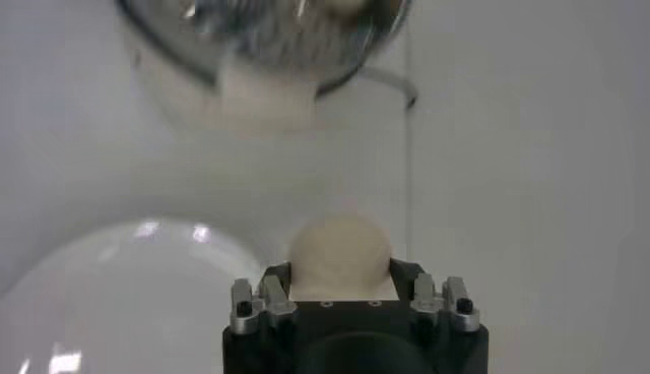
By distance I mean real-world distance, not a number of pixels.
The point at (524, 177) and the point at (395, 175) sit about 32.7 centimetres from each other.
The point at (483, 233) and the point at (622, 102) sit about 64.3 centimetres from each other.
Measured from the camera, the point at (395, 175) is 56.7 centimetres away.
From the lens, the point at (483, 233) is about 63.6 centimetres away.
The estimated distance from the point at (573, 163) to the point at (611, 285) is 30.4 centimetres.
The point at (611, 285) is at a depth of 78.4 centimetres.
Out of the point at (15, 160) and the point at (524, 177), the one further from the camera is the point at (524, 177).
